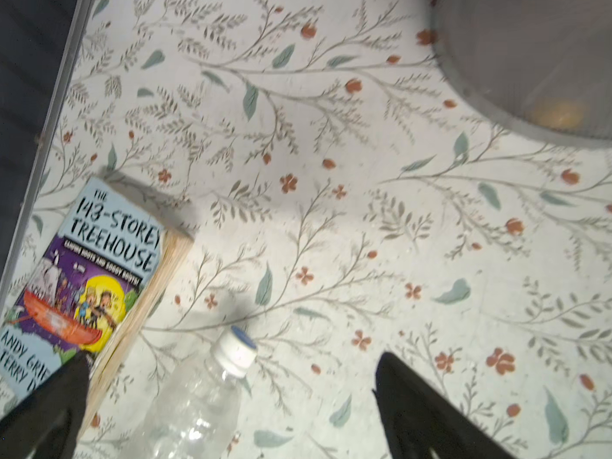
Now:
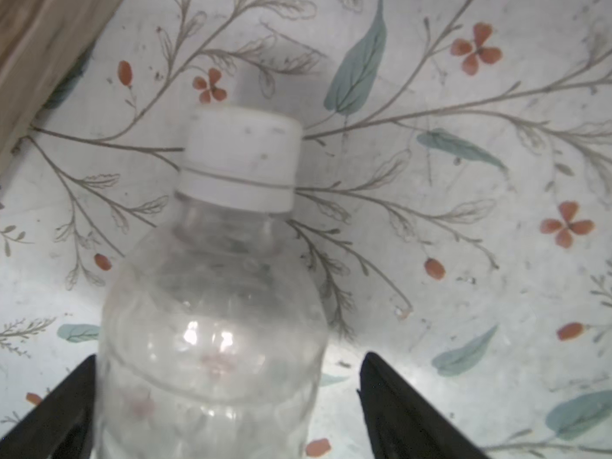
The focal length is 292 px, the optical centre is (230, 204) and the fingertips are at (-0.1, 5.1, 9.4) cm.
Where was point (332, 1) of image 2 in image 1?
[251, 265]
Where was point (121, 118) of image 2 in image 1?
[176, 318]
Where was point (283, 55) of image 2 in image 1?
[236, 285]
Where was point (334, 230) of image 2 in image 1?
[270, 356]
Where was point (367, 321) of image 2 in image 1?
[294, 402]
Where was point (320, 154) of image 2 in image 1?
[257, 323]
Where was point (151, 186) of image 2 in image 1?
[189, 347]
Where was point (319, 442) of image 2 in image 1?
out of view
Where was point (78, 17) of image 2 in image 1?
[162, 287]
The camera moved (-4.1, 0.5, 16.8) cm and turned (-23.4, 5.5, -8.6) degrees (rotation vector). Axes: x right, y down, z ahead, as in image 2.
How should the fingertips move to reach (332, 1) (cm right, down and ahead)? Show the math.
Match in image 1: (251, 265)
Lens distortion: small, but non-square pixels can throw off triangulation
Depth by eye ≈ 9.7 cm
Right of the camera ≈ 3.4 cm
Down from the camera ≈ -6.3 cm
Offset = (right, down, depth) − fingertips = (3.4, -6.3, 9.7) − (-0.1, 5.1, 9.4) = (3.5, -11.4, 0.3) cm
If I closed now, would that point be between the fingertips? no
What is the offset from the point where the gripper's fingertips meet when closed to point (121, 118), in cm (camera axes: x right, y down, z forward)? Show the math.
Match in image 1: (176, 318)
Lens distortion: small, but non-square pixels can throw off triangulation
Depth by eye ≈ 11.3 cm
Right of the camera ≈ -4.2 cm
Down from the camera ≈ -3.1 cm
Offset = (right, down, depth) − fingertips = (-4.2, -3.1, 11.3) − (-0.1, 5.1, 9.4) = (-4.1, -8.2, 1.9) cm
If I closed now, would that point be between the fingertips? no
